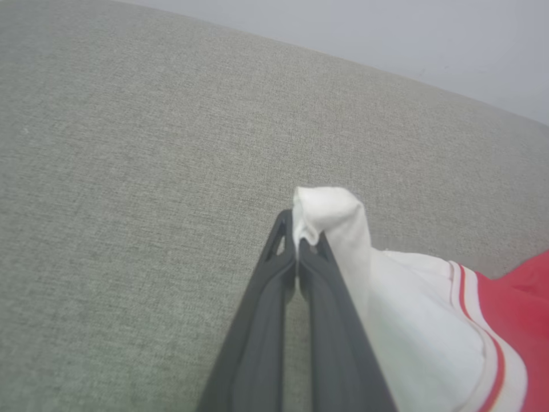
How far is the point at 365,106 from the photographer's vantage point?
10.81 inches

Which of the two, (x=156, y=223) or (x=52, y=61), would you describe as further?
(x=52, y=61)

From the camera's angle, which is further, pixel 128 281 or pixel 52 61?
pixel 52 61

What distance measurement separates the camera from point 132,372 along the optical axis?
0.132 meters

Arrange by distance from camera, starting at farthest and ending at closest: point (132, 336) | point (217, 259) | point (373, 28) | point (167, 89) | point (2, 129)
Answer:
point (373, 28), point (167, 89), point (2, 129), point (217, 259), point (132, 336)

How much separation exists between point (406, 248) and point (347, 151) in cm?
9.1

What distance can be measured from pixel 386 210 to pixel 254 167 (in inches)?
3.90

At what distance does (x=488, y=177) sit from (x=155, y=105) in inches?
11.59

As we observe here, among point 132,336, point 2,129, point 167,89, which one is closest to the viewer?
point 132,336

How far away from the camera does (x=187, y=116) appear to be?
22.1 centimetres

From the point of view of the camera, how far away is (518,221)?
21.0 centimetres

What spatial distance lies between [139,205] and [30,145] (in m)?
0.086

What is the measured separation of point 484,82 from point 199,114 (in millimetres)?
597

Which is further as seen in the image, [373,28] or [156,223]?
[373,28]

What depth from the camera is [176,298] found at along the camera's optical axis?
0.488ft

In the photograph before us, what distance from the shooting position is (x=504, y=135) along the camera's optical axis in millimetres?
294

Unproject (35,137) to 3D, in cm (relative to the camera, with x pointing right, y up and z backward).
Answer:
(-15.5, 4.5, -19.1)

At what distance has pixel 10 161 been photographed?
0.586 ft

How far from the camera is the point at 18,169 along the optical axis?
176 mm

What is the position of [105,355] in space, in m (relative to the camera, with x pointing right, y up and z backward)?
(-0.076, -0.067, -0.134)

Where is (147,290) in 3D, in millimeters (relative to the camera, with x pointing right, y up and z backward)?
(-64, -42, -149)

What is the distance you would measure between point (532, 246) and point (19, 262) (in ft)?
1.096

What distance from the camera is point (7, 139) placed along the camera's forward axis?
0.187 m
